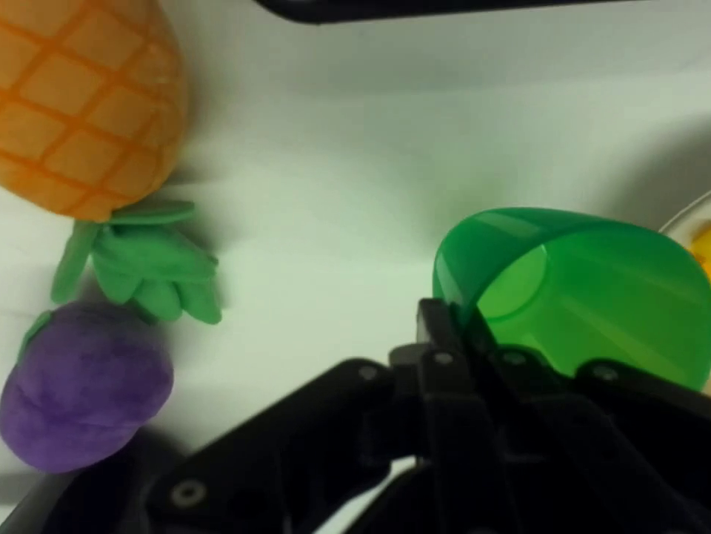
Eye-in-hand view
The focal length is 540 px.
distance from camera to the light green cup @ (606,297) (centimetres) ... 19.6
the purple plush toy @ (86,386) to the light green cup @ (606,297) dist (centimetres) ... 21.2
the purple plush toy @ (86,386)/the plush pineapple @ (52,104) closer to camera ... plush pineapple
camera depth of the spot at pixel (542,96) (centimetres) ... 23.4
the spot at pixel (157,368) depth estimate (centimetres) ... 25.5
